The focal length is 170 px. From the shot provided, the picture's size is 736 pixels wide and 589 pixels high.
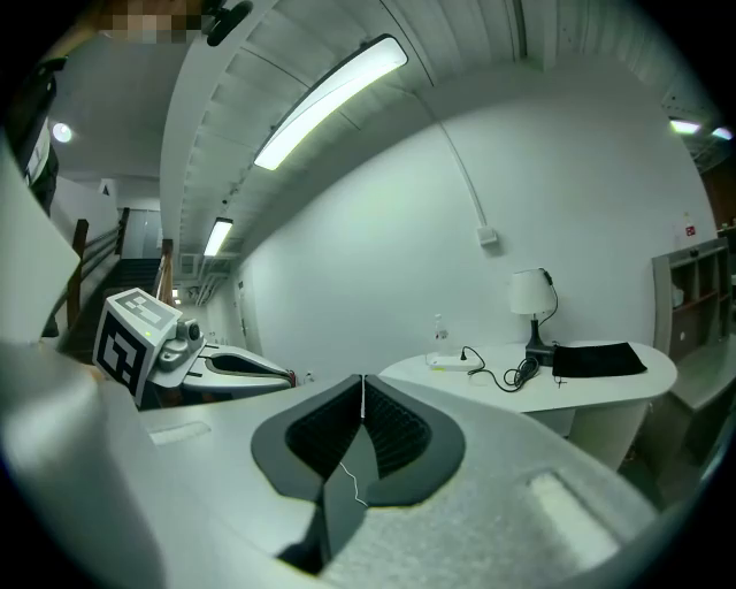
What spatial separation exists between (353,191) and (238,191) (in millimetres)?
1361

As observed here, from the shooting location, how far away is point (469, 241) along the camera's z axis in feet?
2.709

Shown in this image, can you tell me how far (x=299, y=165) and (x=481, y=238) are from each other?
5.860 ft

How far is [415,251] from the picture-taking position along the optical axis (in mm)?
1003

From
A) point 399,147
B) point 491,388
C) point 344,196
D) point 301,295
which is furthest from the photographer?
point 301,295

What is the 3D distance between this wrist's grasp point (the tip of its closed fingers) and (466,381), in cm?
65.2

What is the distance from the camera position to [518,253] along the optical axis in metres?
0.692

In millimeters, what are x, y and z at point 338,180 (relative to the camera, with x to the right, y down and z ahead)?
(-238, -951, 1312)

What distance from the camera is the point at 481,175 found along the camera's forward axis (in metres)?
0.740

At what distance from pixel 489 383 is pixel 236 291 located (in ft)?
13.252

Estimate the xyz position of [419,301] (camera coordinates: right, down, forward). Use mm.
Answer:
(313, 57, 1015)

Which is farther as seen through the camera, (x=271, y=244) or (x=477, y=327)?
(x=271, y=244)

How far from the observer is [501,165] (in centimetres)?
66.6

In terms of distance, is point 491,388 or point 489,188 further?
point 489,188

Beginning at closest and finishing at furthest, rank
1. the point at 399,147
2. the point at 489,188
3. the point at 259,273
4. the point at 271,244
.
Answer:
the point at 489,188
the point at 399,147
the point at 271,244
the point at 259,273

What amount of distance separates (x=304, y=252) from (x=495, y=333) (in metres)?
1.644

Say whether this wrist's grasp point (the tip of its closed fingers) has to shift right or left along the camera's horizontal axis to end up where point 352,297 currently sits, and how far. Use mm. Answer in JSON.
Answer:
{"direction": "left", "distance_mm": 102}

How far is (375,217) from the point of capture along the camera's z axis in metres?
1.140

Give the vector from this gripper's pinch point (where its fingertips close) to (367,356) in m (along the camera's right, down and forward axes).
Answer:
(0.011, 0.425, 1.155)

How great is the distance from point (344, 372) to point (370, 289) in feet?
2.532

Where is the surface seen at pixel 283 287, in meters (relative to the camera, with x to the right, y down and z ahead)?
(-0.959, -0.063, 1.889)

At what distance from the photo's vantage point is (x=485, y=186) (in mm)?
737

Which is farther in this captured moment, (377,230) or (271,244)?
(271,244)

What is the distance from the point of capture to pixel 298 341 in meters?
1.793

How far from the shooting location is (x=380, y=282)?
45.69 inches

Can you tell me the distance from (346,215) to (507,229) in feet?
3.531

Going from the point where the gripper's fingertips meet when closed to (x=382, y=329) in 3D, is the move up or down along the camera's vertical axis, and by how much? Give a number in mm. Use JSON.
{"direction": "down", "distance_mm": 202}
